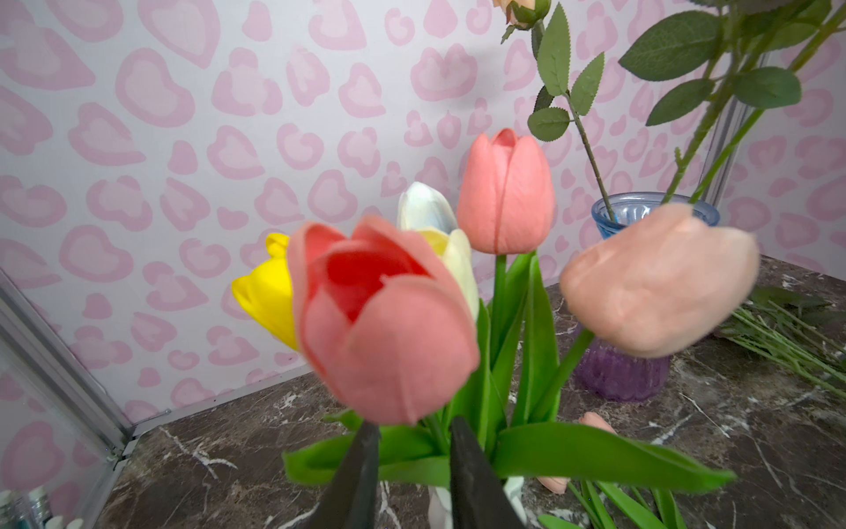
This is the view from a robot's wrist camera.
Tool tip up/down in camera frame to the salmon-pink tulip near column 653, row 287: up
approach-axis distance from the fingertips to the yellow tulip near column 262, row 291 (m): 0.014
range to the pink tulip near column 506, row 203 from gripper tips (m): 0.076
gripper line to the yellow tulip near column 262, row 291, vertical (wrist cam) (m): up: 0.041
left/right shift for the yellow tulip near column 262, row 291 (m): left: 0.045
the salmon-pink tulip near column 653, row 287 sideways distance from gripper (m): right: 0.065
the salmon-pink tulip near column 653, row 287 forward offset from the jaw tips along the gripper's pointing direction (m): 0.007
